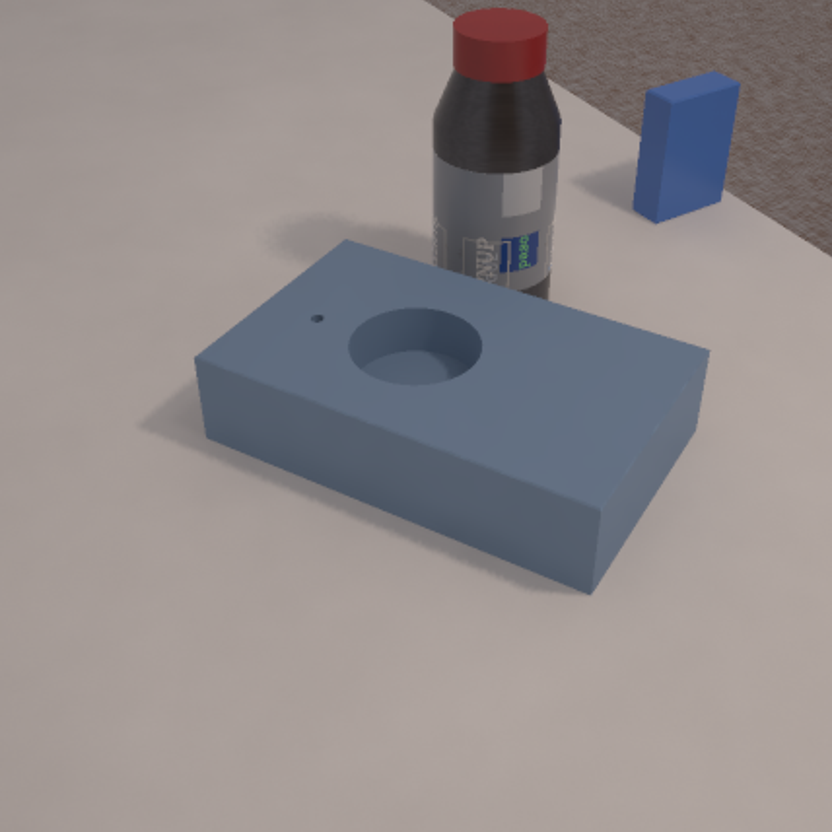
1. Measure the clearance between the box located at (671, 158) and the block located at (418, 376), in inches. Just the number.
5
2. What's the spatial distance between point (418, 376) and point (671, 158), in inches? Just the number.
6
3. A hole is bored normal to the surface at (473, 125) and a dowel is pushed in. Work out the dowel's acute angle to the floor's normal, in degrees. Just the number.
67
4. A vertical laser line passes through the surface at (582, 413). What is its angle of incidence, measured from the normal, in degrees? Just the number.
0
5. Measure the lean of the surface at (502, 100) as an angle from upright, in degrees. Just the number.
23
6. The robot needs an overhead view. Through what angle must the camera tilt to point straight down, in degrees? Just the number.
51
